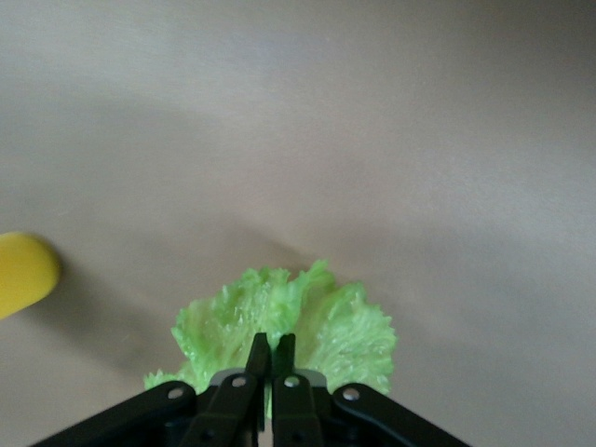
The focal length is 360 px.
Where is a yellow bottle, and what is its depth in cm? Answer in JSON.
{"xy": [30, 264], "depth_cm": 21.2}
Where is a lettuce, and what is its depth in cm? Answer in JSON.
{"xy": [346, 340], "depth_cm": 18.4}
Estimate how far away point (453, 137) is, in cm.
19.9
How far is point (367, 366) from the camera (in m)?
0.19
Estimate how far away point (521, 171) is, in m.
0.20
